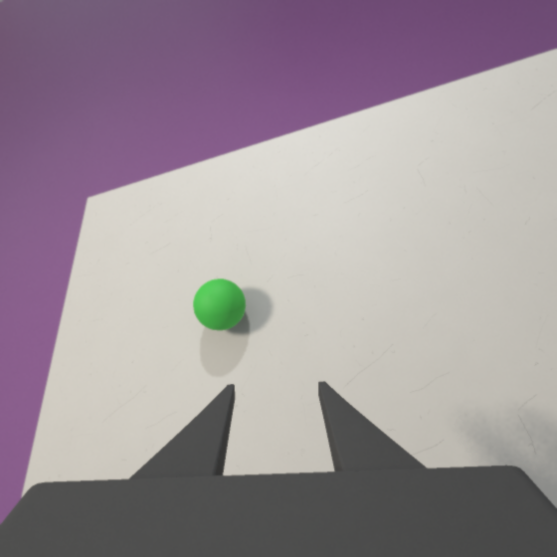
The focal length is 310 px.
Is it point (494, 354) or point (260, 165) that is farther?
point (260, 165)

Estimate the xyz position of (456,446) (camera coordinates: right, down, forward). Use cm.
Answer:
(14.6, 13.8, 25.9)

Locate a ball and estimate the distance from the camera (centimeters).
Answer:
[219, 304], 31.6 centimeters

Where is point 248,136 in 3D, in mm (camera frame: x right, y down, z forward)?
(-136, -637, 1414)

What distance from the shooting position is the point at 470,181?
35.3 cm

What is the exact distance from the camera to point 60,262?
1417 mm

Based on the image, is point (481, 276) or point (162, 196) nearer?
point (481, 276)

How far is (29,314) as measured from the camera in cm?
133.2

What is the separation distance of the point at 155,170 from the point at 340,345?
1.466 m

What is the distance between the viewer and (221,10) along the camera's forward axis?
6.496 feet

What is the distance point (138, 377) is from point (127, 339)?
0.176ft

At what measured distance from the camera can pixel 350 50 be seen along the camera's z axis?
1.465 meters

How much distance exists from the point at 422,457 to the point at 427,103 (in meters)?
0.417

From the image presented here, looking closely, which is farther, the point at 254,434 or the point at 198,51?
the point at 198,51

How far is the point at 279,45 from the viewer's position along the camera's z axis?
5.386 feet

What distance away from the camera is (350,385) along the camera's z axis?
0.984 ft

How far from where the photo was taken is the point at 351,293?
33.7 centimetres

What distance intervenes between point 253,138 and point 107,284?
1153 millimetres
